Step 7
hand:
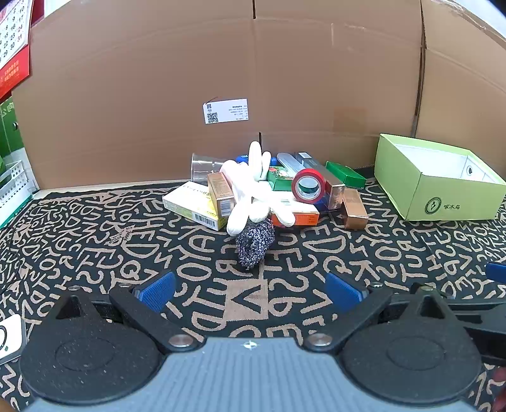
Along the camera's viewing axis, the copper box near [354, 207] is 325 mm out.
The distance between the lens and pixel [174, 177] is 480 mm.
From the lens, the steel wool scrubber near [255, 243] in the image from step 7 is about 259 mm away.
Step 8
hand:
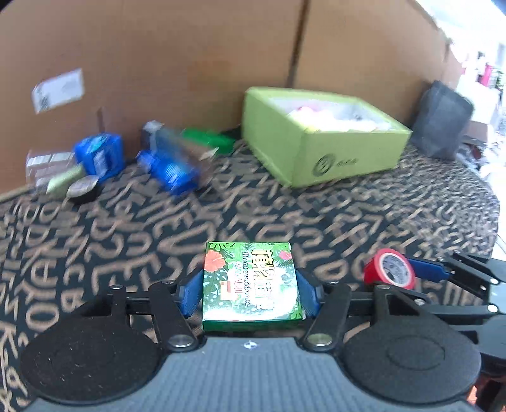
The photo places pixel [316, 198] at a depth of 310 mm.
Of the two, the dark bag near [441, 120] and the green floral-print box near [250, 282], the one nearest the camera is the green floral-print box.
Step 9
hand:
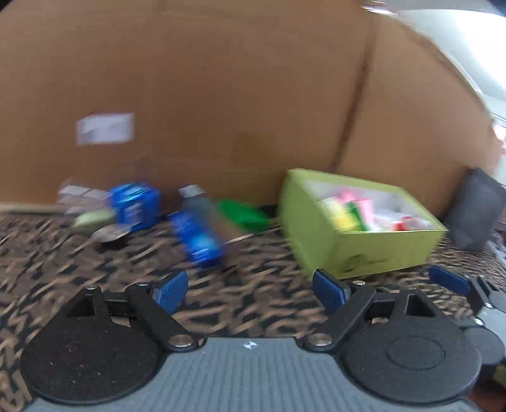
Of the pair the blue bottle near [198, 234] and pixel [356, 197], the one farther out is pixel [356, 197].
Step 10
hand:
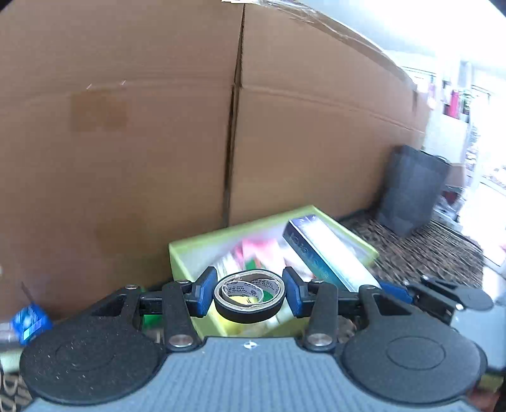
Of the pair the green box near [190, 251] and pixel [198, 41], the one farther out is the green box near [190, 251].
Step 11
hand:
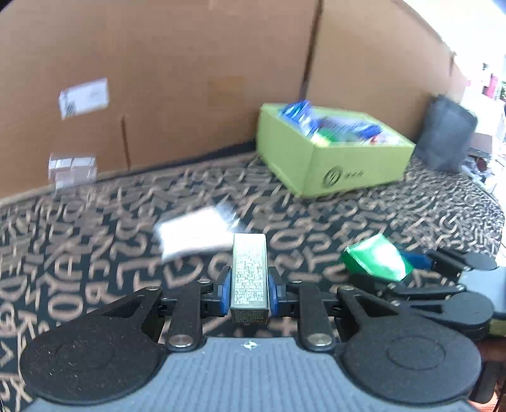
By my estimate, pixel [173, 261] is 229 mm from the camera.
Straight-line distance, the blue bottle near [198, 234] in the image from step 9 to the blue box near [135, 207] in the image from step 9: 97 mm.
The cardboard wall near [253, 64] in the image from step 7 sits 348 mm from the camera.
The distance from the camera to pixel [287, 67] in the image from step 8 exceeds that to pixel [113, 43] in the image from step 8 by 157 mm.
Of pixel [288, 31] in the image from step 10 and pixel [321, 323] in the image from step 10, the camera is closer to pixel [321, 323] in the image from step 10.
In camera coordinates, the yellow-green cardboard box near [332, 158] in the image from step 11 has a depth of 307 mm.
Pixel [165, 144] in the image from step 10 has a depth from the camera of 265 mm.
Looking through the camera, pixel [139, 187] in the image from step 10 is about 268 mm away.
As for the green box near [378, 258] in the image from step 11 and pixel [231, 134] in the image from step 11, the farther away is pixel [231, 134] in the image from step 11.
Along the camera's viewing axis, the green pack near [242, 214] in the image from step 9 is 359 mm out.
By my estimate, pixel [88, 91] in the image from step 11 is 253 mm from the camera.
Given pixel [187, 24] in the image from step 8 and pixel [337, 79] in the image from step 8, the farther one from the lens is pixel [337, 79] in the image from step 8.
